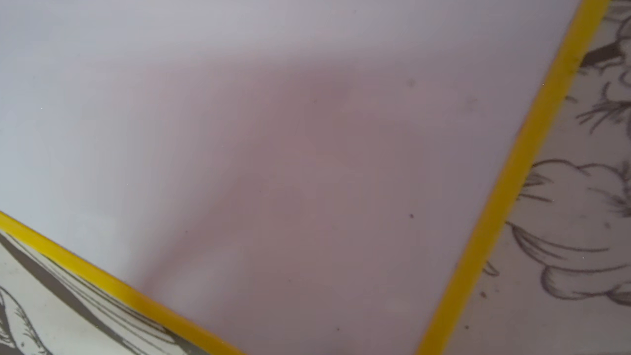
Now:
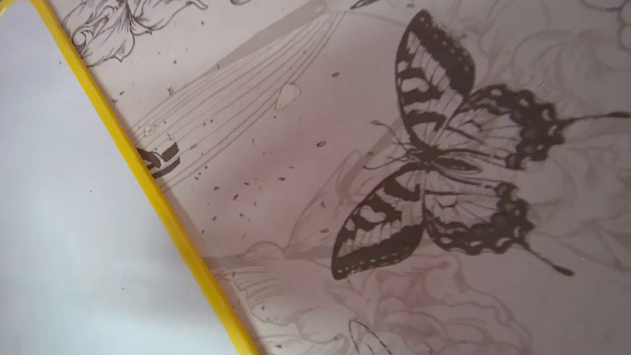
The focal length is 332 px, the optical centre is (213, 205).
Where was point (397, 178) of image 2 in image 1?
out of view
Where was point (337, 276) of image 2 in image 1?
out of view
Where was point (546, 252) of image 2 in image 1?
out of view
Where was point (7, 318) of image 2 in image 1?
out of view
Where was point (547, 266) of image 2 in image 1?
out of view
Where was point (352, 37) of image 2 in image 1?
out of view
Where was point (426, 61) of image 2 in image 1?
out of view
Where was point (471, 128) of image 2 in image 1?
out of view
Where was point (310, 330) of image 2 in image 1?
out of view
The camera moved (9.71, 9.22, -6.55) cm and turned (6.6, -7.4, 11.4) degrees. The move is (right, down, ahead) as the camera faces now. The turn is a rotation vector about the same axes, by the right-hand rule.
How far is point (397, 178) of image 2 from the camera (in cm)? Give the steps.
Same point in image 1: out of view, so can't triangulate
Depth by eye ≈ 11.6 cm
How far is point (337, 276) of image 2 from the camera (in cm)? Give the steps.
Same point in image 1: out of view, so can't triangulate
Depth by eye ≈ 12.2 cm
